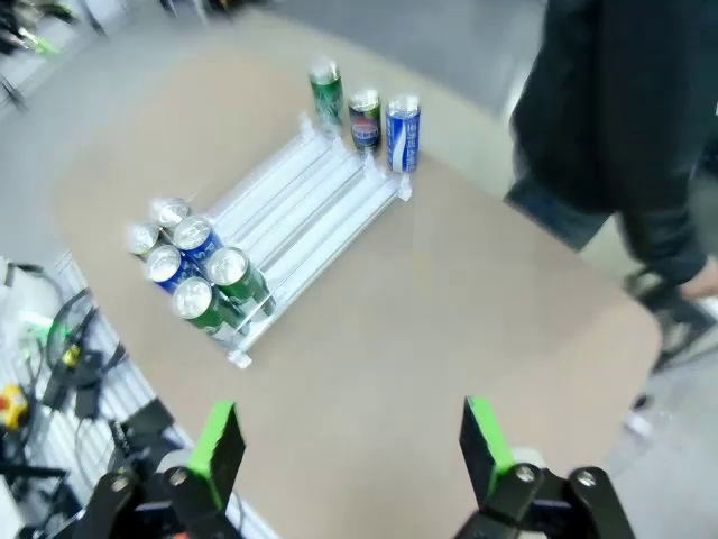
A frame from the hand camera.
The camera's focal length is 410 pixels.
What's the camera's distance to point x=166, y=134? I need it in centimeters.
77.9 cm
Is point x=678, y=370 set back farther from the camera than the rack @ x=304, y=197? Answer yes or no.
yes
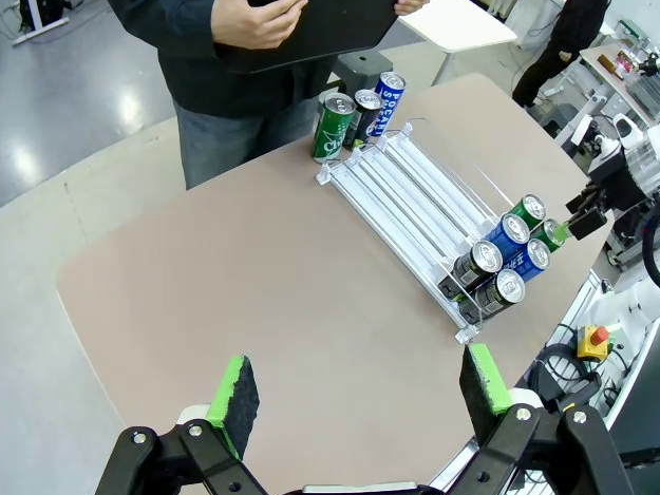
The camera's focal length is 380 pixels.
What's the camera's distance to the rack @ x=415, y=190? I need it in centimeters.
70.8 cm
Is point x=568, y=17 set back farther from the camera than the bare table @ x=257, y=279? Answer yes or no.
yes
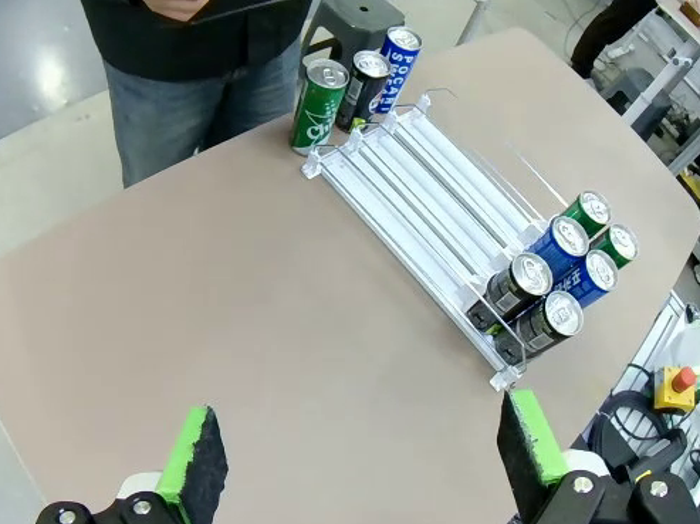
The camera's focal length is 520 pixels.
What's the camera's distance to the bench @ x=152, y=317? I need it in centimeters.
52.8 cm
Is point x=286, y=462 set back farther from the camera than point x=534, y=70? Answer yes or no.
no
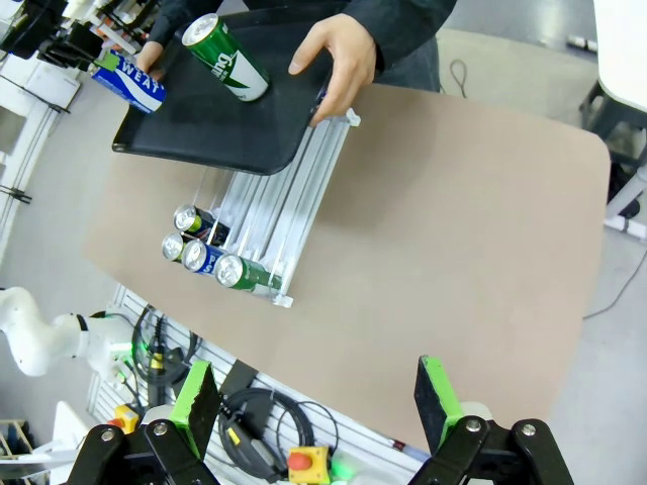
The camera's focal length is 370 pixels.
What's the camera's distance to the table @ x=455, y=232? I need it in centimeters.
56.4 cm
Is point x=184, y=206 set back farther from the camera than point x=536, y=345? Answer yes or no.
yes
